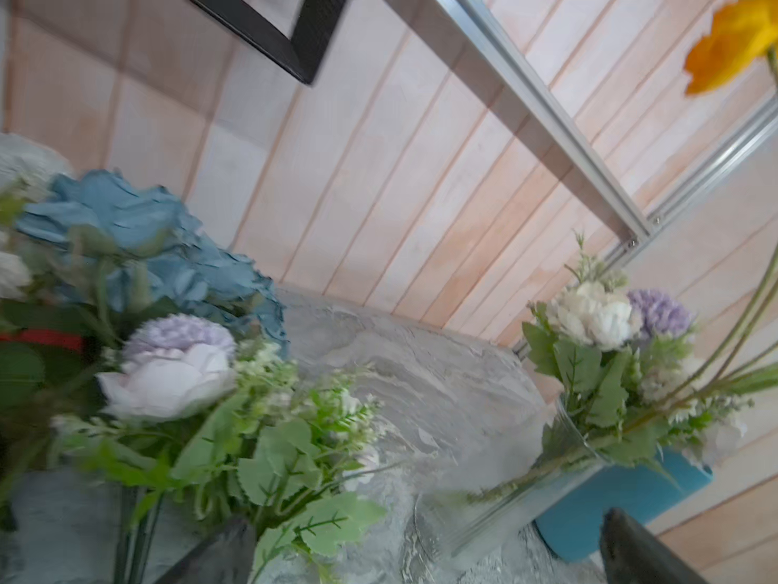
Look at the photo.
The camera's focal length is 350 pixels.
- How far does the TCP still need to travel forward to reach the level of the white-lilac spray seen at (607, 318)?
- 0.164 meters from the fingertips.
- How far left or right should I steer the arm to line up with the blue cylinder vase seen at (625, 494)?
- 0.248 meters right, roughly.
- remaining gripper advance to the blue cylinder vase seen at (625, 494)?
- Approximately 0.235 meters.
- Right or left: which way to slide the gripper toward the white-lilac spray seen at (607, 318)?
- Right, judging by the image.
